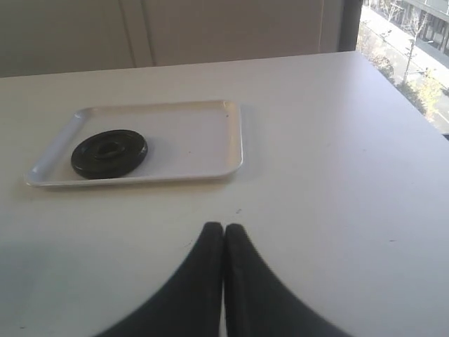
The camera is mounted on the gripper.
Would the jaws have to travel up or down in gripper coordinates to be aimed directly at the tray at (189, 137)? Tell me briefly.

Go down.

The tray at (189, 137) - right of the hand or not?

no

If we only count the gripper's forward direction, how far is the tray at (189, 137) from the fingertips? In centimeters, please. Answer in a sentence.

Only counting the approach direction, the tray at (189, 137) is forward of the fingertip plane by 35.1 centimeters.

